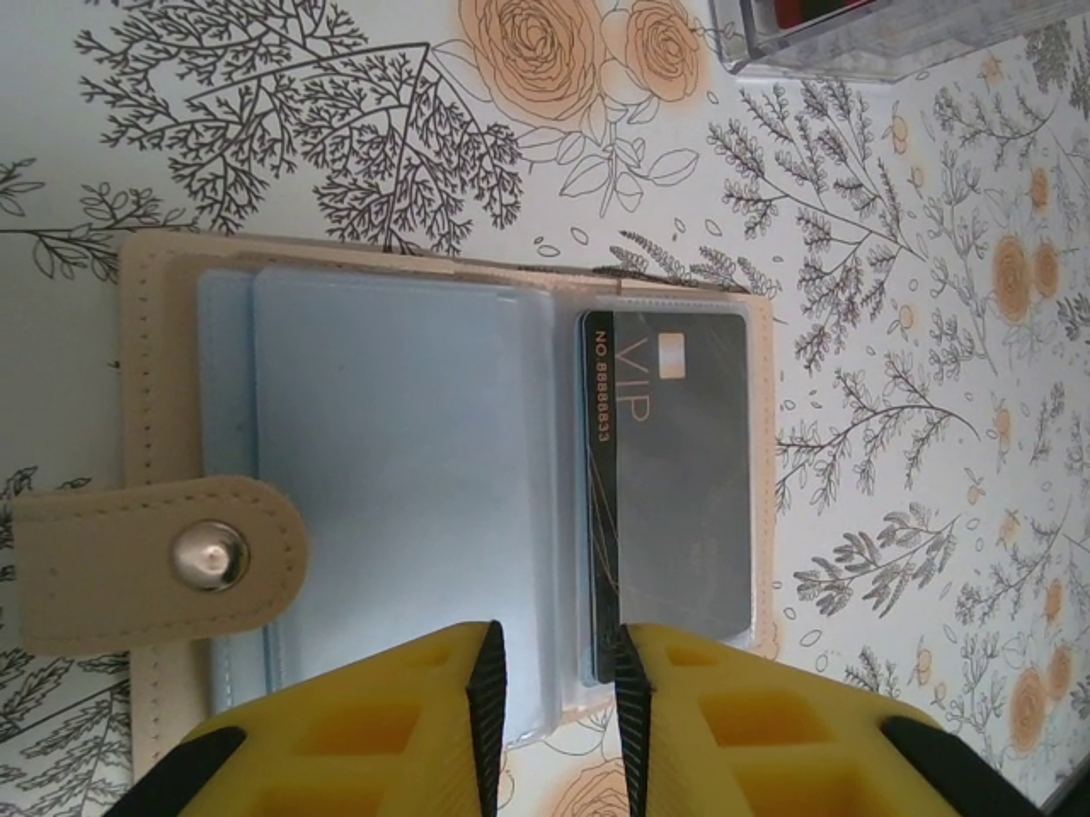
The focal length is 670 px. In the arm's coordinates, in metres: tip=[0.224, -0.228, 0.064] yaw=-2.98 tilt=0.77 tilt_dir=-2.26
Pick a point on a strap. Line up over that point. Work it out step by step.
Strap: pixel (104, 588)
Spot straight below the gripper: (435, 594)
Offset right in the image ≈ -0.053 m
Offset up in the image ≈ 0.012 m
Image right, in the arm's axes = (cos(yaw), sin(yaw)) = (cos(-2.98), sin(-2.98)) = (-0.987, -0.161)
Image up, in the arm's axes = (-sin(yaw), cos(yaw)) = (0.161, -0.987)
Move = offset right * image right + offset up * image up = -0.053 * (-0.987, -0.161) + 0.012 * (0.161, -0.987) = (0.054, -0.003) m
New position = tip + move = (0.224, -0.228) + (0.054, -0.003) = (0.278, -0.231) m
Distance to move = sqrt(0.054^2 + (-0.003)^2) = 0.054 m
Lined up before moving (within 0.02 m)? 0.054 >= 0.02, so no
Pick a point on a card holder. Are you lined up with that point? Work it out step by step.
Card holder: pixel (164, 264)
Spot straight below the gripper: (435, 594)
Offset right in the image ≈ -0.045 m
Offset up in the image ≈ 0.060 m
Image right, in the arm's axes = (cos(yaw), sin(yaw)) = (cos(-2.98), sin(-2.98)) = (-0.987, -0.161)
Image up, in the arm's axes = (-sin(yaw), cos(yaw)) = (0.161, -0.987)
Move = offset right * image right + offset up * image up = -0.045 * (-0.987, -0.161) + 0.060 * (0.161, -0.987) = (0.054, -0.052) m
New position = tip + move = (0.224, -0.228) + (0.054, -0.052) = (0.278, -0.280) m
Distance to move = sqrt(0.054^2 + (-0.052)^2) = 0.075 m
Lined up (within 0.02 m)? 0.075 >= 0.02, so no
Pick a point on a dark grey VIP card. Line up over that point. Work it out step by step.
Dark grey VIP card: pixel (665, 373)
Spot straight below the gripper: (435, 594)
Offset right in the image ≈ 0.060 m
Offset up in the image ≈ 0.045 m
Image right, in the arm's axes = (cos(yaw), sin(yaw)) = (cos(-2.98), sin(-2.98)) = (-0.987, -0.161)
Image up, in the arm's axes = (-sin(yaw), cos(yaw)) = (0.161, -0.987)
Move = offset right * image right + offset up * image up = 0.060 * (-0.987, -0.161) + 0.045 * (0.161, -0.987) = (-0.052, -0.054) m
New position = tip + move = (0.224, -0.228) + (-0.052, -0.054) = (0.172, -0.282) m
Distance to move = sqrt((-0.052)^2 + (-0.054)^2) = 0.075 m
Lined up before moving (within 0.02 m)? 0.075 >= 0.02, so no
